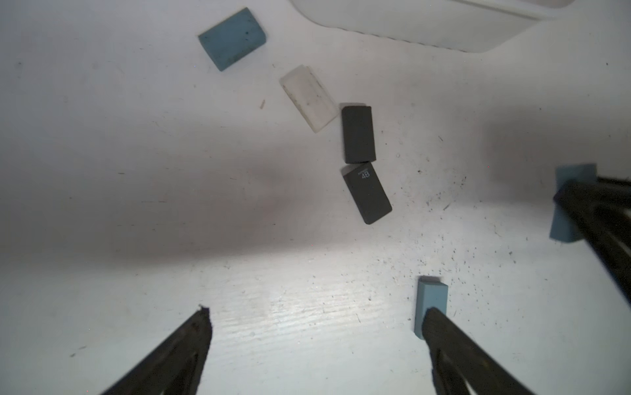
1. Sideways, where's the pale blue eraser at pixel column 432, row 294 compared to the fingertips?
right: 4.0 in
2. Would moving the gripper 4.9 in in its pointing direction leave it still before the pale blue eraser at pixel column 432, row 294? Yes or no?
no
